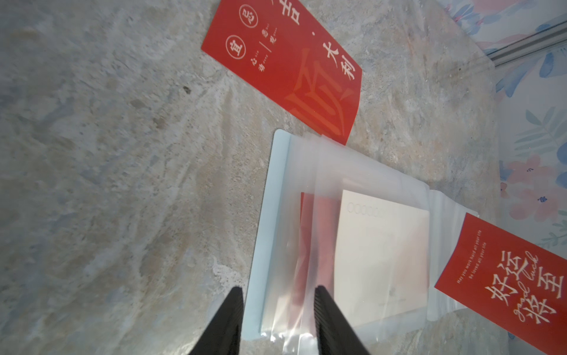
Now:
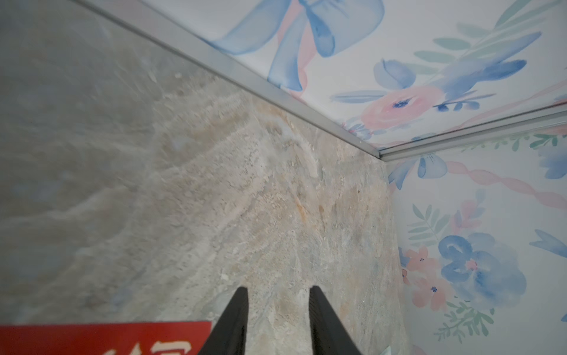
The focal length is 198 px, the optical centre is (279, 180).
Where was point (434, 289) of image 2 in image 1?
[543, 199]
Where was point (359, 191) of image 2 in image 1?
[460, 70]
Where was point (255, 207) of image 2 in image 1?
[382, 23]
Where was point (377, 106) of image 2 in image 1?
out of view
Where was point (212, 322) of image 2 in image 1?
[362, 69]
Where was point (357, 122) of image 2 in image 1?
[465, 3]
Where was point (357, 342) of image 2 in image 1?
[446, 179]
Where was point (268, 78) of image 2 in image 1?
out of view
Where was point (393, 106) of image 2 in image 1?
out of view
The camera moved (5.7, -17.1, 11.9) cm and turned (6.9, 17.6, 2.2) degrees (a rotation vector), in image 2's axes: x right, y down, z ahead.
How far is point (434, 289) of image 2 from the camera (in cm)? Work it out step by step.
In image 1: (543, 199)
Lens distortion: small, but non-square pixels can throw off triangulation
Depth by eye ≈ 49.2 cm
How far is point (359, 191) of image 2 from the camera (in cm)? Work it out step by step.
In image 1: (460, 70)
Lens distortion: small, but non-square pixels can throw off triangulation
Depth by eye ≈ 35.5 cm
